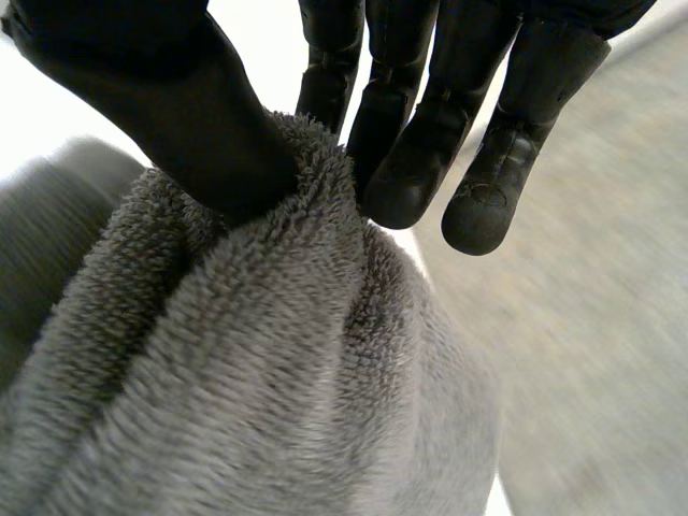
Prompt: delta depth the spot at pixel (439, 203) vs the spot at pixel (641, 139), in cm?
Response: 17.2 cm behind.

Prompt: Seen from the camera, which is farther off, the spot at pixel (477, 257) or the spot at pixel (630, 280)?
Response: Probably the spot at pixel (477, 257).

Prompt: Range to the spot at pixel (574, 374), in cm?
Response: That's 57.2 cm.

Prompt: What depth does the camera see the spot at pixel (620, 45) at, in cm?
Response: Roughly 73.4 cm.

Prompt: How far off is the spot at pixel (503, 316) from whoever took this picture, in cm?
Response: It's about 66.2 cm away.

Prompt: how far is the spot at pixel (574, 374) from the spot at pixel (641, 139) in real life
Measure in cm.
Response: Best guess: 38.7 cm.

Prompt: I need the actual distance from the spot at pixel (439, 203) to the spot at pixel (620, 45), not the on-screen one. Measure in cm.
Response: Looks like 41.1 cm.

